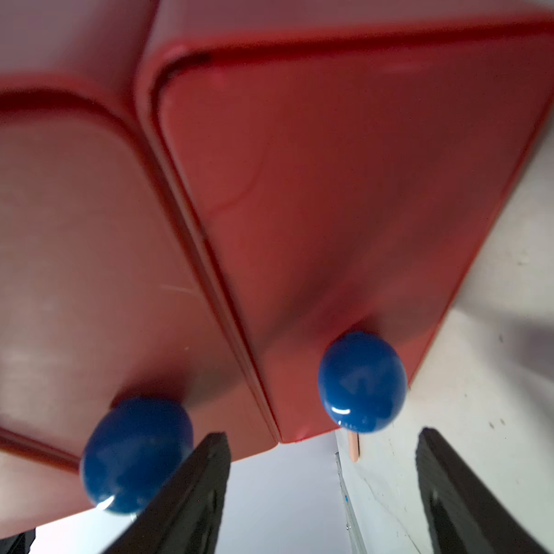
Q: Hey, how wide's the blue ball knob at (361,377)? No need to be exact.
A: The estimated width of the blue ball knob at (361,377) is 3 cm.
